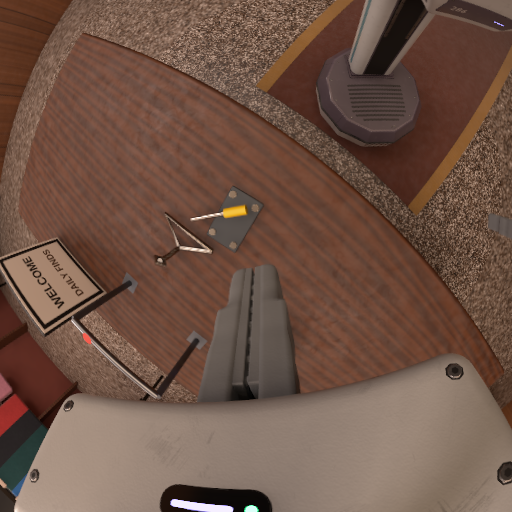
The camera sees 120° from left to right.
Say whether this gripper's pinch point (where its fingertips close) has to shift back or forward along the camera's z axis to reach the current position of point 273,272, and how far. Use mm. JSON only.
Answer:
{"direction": "back", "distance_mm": 32}

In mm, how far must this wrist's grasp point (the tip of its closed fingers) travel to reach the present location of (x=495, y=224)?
345

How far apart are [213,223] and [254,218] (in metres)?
0.117

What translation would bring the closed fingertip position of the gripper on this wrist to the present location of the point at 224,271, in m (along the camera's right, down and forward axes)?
(-0.094, 0.038, 0.565)

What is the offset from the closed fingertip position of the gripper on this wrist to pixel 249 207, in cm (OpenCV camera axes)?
(-1.9, -13.3, 48.6)

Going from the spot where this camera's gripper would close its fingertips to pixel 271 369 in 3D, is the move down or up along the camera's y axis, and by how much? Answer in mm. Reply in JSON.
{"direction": "down", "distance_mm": 25}

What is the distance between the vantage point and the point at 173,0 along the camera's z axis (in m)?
1.049

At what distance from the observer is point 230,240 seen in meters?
0.670

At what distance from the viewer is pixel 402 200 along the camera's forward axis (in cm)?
120.7

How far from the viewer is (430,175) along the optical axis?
1.121 metres

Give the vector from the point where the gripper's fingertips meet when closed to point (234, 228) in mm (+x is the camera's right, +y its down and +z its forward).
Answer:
(-60, -81, 511)

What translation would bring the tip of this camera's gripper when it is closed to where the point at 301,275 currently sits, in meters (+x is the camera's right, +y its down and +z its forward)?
(0.123, 0.047, 0.519)

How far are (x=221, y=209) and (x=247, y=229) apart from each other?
0.293ft

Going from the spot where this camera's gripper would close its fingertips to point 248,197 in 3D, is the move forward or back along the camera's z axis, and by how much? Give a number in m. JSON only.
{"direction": "forward", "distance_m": 0.479}

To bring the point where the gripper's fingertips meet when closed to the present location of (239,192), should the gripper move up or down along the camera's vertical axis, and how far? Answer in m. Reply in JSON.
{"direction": "up", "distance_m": 0.173}

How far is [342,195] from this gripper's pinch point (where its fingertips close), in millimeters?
510

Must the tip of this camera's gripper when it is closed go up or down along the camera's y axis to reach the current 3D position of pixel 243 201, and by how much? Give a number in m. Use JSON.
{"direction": "up", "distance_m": 0.149}

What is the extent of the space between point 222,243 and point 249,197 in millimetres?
149

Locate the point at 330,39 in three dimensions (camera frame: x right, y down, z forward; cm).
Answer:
(43.8, -127.4, 99.8)

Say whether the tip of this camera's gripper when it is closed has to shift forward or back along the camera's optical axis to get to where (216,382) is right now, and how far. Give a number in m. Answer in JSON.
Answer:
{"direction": "back", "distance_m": 0.083}
